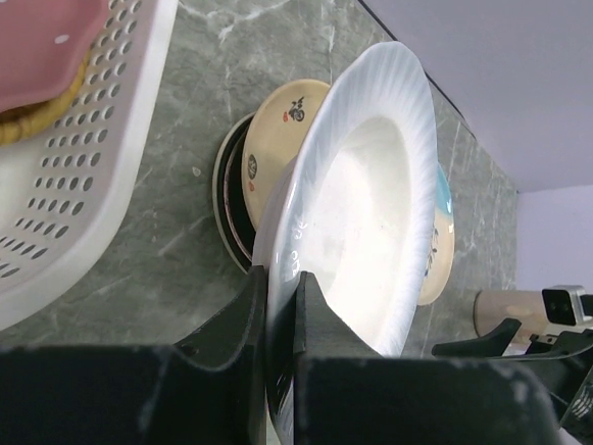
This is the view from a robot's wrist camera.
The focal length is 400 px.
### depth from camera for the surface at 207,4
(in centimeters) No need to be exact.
31 cm

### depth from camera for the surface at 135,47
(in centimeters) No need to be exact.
18 cm

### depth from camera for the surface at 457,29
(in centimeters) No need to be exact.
50 cm

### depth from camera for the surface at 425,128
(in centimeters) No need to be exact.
21 cm

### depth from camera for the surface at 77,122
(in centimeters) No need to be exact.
20 cm

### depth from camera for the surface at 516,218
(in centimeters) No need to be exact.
87 cm

